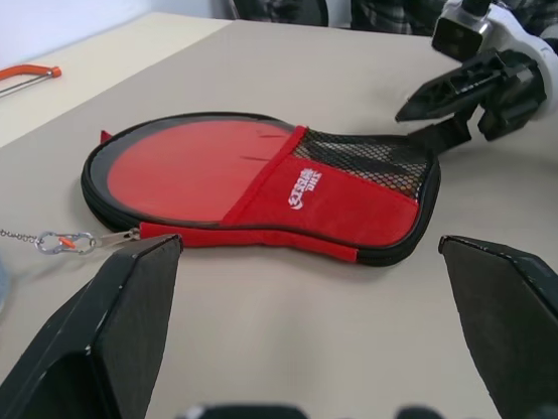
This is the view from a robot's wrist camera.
1. How far are the surface at (344, 182) and the surface at (498, 36) from each other? Reply in plain English.
The surface at (498, 36) lies at a distance from the surface at (344, 182) of about 17.3 cm.
2. Tell me if the surface at (481, 334) is farther away than the surface at (498, 36).
No
3. Find the depth of the surface at (329, 261). Reply in plain English.
Seen from the camera, the surface at (329, 261) lies at a depth of 25.9 cm.
4. What is the true 3D distance from the surface at (454, 95) to the surface at (481, 334)? Reply in plain English.
The Euclidean distance from the surface at (454, 95) to the surface at (481, 334) measures 24.3 cm.
